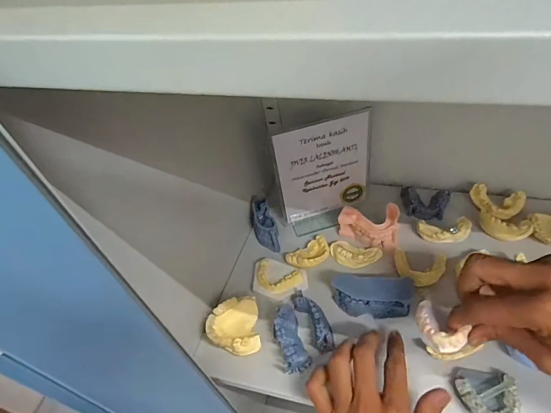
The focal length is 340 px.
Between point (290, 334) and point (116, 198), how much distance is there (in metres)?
0.244

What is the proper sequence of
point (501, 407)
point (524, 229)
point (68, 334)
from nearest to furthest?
point (68, 334) < point (501, 407) < point (524, 229)

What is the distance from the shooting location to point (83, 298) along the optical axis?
21.7cm

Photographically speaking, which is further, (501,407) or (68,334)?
(501,407)

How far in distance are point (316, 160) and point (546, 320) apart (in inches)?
12.07

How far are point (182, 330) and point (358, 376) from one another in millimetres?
186

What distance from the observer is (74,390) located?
8.82 inches

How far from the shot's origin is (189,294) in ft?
1.287

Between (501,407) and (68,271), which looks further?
(501,407)

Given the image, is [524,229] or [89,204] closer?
[89,204]

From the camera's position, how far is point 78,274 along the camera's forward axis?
0.710 ft

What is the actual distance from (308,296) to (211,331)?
128 millimetres

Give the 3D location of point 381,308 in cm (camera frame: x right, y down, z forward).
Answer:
(12.7, 12.2, 40.3)

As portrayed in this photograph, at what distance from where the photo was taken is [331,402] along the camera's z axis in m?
0.332

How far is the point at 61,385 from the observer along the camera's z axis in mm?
217

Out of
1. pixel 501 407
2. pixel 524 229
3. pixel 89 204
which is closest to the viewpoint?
pixel 89 204

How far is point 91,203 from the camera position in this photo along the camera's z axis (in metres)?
0.258

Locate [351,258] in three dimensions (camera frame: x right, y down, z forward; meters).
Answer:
(0.105, 0.071, 0.462)

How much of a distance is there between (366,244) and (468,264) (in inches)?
8.27

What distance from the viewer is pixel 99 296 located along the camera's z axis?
0.226 metres

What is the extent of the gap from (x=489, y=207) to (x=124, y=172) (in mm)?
477

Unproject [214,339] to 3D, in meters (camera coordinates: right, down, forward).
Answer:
(-0.069, 0.154, 0.405)

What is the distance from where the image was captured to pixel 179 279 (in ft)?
1.241
